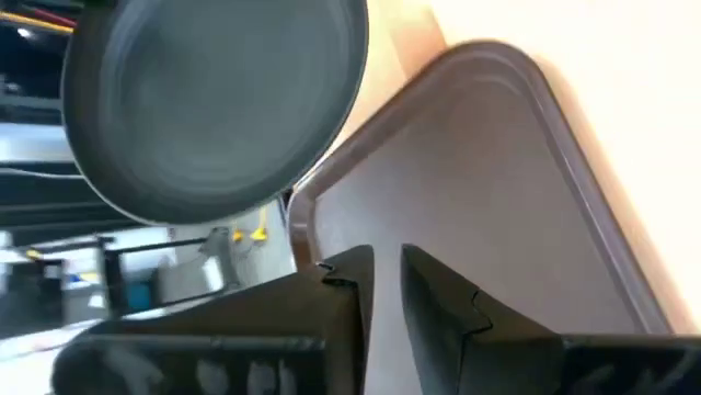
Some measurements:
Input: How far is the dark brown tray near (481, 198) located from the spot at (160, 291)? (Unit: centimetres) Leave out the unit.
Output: 397.9
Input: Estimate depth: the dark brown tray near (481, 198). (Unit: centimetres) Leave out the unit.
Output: 26.6
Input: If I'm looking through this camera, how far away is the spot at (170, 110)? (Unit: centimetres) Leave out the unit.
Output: 28.9
